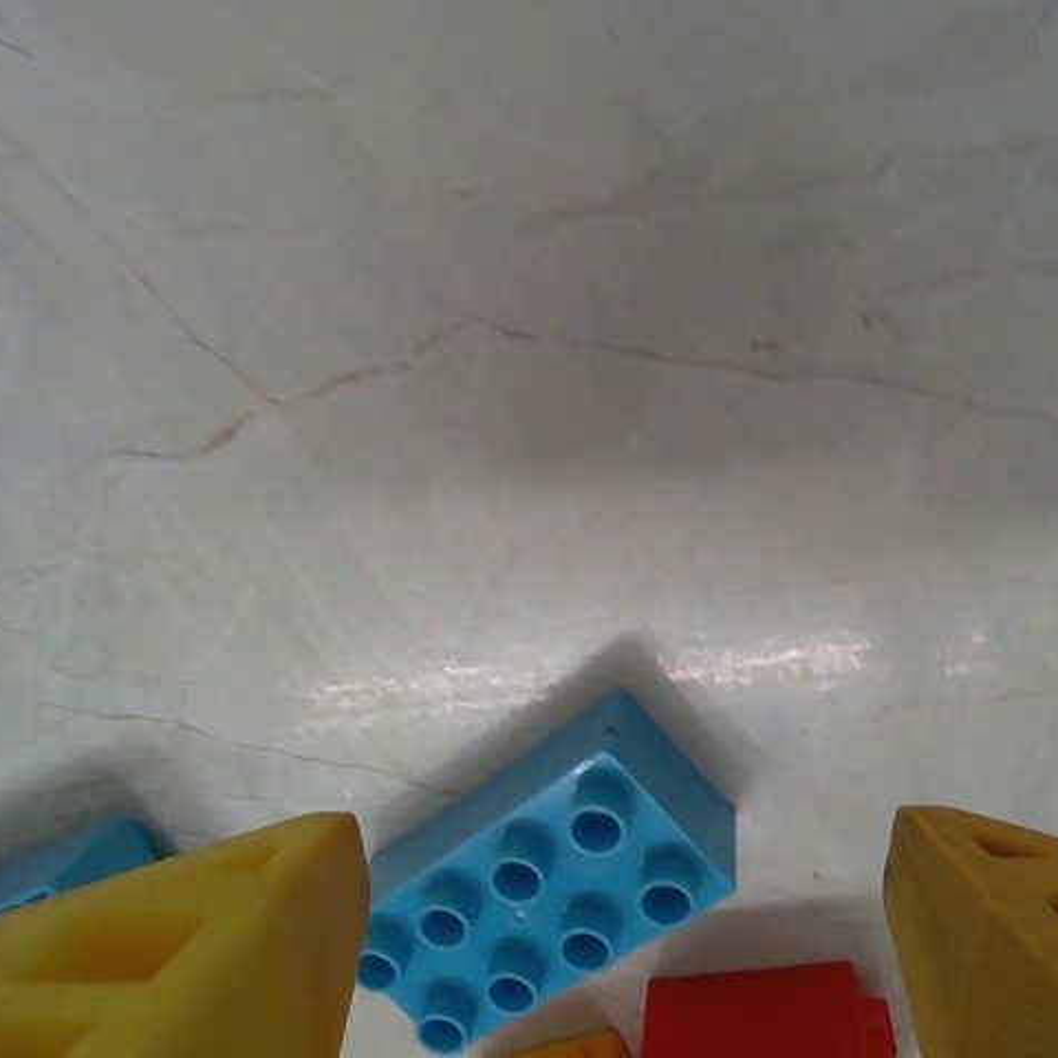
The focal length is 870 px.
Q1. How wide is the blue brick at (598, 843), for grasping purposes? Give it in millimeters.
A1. 35

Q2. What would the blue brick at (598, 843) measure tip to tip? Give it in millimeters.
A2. 63

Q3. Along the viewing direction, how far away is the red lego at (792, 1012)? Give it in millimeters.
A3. 149

